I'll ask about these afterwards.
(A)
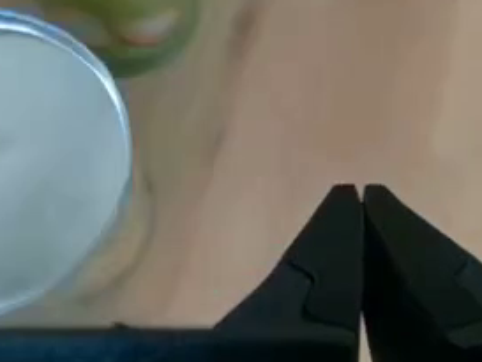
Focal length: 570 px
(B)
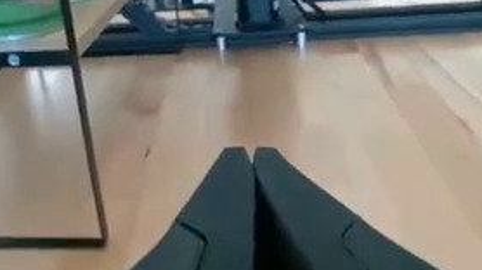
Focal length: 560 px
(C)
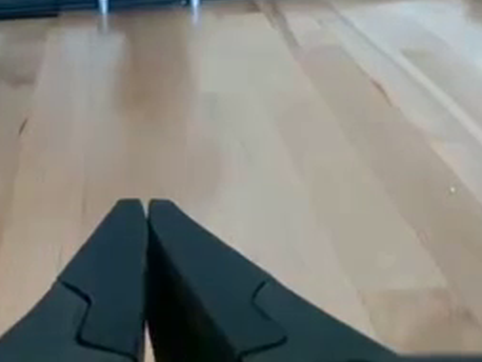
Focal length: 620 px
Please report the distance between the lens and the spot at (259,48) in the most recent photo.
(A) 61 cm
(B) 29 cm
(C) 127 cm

A

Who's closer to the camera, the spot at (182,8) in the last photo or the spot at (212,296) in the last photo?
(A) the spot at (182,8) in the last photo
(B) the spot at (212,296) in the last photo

B

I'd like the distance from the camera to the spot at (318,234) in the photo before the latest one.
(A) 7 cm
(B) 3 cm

A

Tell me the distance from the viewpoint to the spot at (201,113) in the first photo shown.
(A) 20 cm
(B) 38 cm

B

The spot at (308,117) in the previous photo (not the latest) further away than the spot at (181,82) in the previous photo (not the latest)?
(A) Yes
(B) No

B

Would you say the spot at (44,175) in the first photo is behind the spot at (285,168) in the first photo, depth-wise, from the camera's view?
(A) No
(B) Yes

A

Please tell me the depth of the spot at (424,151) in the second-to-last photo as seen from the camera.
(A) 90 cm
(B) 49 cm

B

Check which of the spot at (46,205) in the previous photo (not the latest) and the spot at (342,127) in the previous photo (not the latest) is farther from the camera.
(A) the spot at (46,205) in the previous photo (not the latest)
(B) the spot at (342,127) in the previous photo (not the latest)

B

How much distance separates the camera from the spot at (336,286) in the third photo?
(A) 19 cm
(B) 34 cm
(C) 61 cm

B

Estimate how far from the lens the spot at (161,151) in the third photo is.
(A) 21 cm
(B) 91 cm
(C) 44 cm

C

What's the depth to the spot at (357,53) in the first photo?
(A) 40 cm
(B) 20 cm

A

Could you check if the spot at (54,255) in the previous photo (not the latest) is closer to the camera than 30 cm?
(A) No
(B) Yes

A

